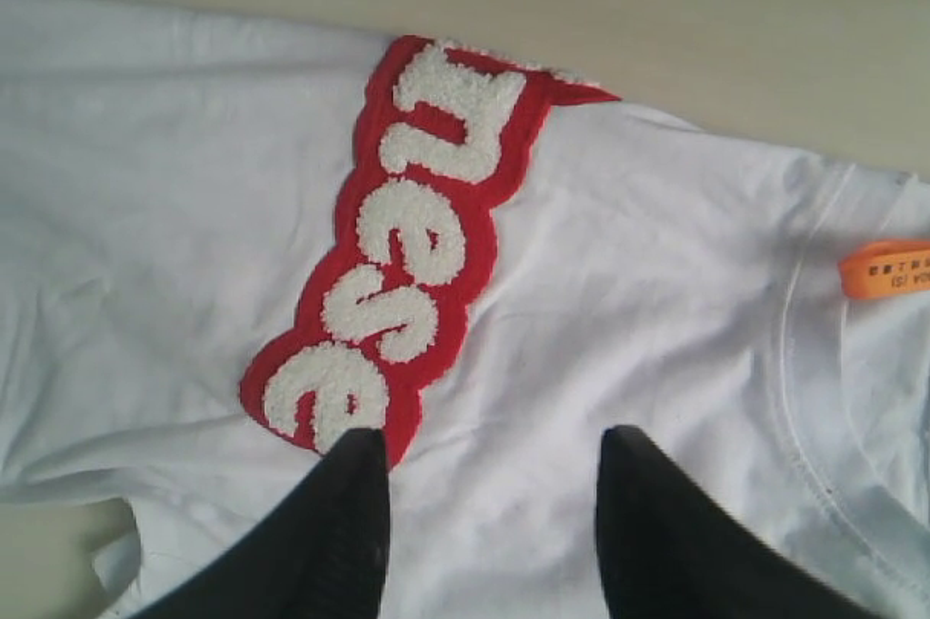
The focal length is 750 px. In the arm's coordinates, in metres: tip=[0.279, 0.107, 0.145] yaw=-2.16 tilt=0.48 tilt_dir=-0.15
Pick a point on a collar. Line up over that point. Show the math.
Collar: at (812, 379)
Spot straight below the gripper: (572, 403)
Offset right in the image ~ 0.078 m
Offset up in the image ~ 0.011 m
Image right, in the arm's axes = (cos(yaw), sin(yaw)) = (cos(-2.16), sin(-2.16)) = (-0.556, -0.831)
Image up, in the arm's axes = (-sin(yaw), cos(yaw)) = (0.831, -0.556)
Move = offset right * image right + offset up * image up = 0.078 * (-0.556, -0.831) + 0.011 * (0.831, -0.556) = (-0.034, -0.071) m
New position = tip + move = (0.279, 0.107) + (-0.034, -0.071) = (0.245, 0.036) m
Distance to move = sqrt((-0.034)**2 + (-0.071)**2) = 0.079 m
Already lined up (within 0.02 m)? 0.079 >= 0.02, so no
